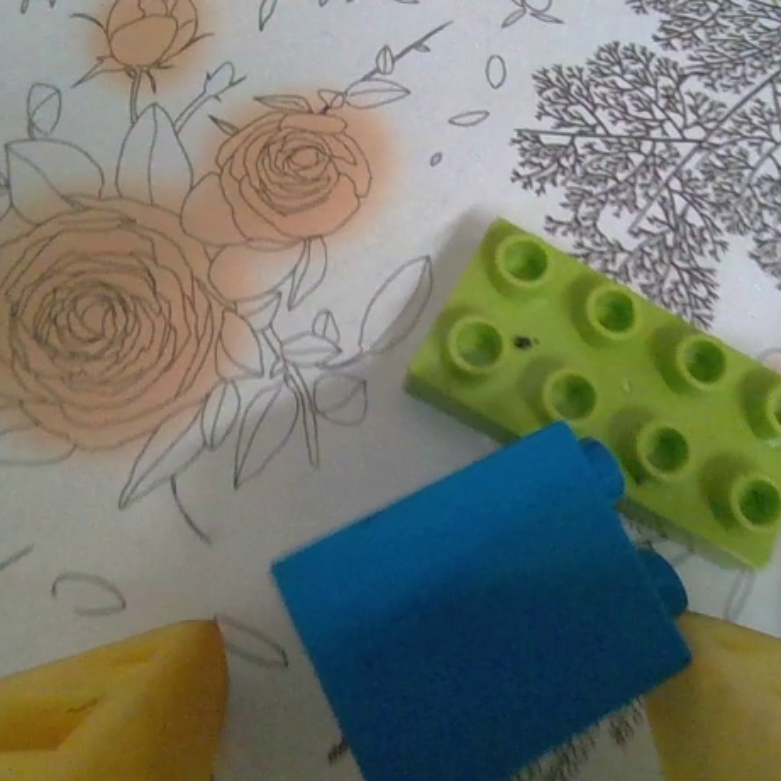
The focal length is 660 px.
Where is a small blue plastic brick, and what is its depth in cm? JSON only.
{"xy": [488, 614], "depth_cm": 7.2}
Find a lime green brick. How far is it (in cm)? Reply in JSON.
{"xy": [537, 343], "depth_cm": 10.5}
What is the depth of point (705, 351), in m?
0.107
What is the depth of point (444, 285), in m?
0.115
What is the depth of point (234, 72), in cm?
12.0
